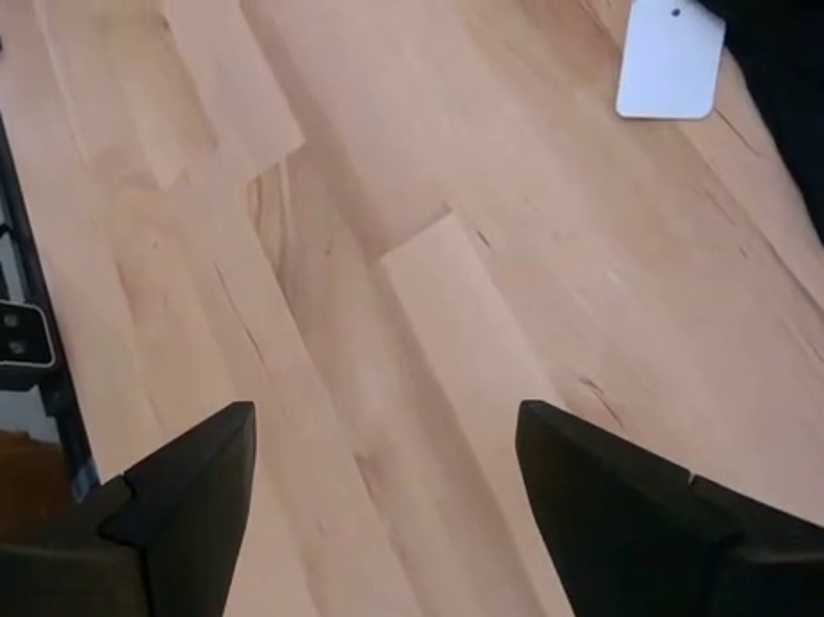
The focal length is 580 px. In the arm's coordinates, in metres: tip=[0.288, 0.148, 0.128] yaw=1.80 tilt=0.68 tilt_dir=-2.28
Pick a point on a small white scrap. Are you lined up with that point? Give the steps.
Small white scrap: pixel (667, 57)
Where the gripper would land if lowered straight down: (521, 428)
Offset right in the picture ~ 0.067 m
Offset up in the picture ~ 0.150 m
Picture right, in the arm's axes = (cos(yaw), sin(yaw)) = (cos(1.80), sin(1.80)) = (-0.227, 0.974)
Picture up, in the arm's axes = (-sin(yaw), cos(yaw)) = (-0.974, -0.227)
Move = offset right * picture right + offset up * picture up = 0.067 * (-0.227, 0.974) + 0.150 * (-0.974, -0.227) = (-0.161, 0.031) m
New position = tip + move = (0.288, 0.148) + (-0.161, 0.031) = (0.127, 0.179) m
Distance to move = sqrt((-0.161)**2 + 0.031**2) = 0.164 m
Lined up (within 0.02 m)? 0.164 >= 0.02, so no
